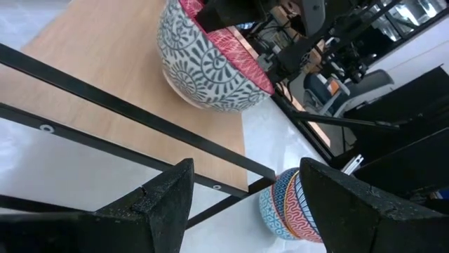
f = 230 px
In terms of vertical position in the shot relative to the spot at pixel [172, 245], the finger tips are further up.
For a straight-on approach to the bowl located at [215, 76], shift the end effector 2 centimetres left and 3 centimetres up.
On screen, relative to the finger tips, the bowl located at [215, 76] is higher.
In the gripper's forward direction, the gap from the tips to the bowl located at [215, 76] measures 7 centimetres.
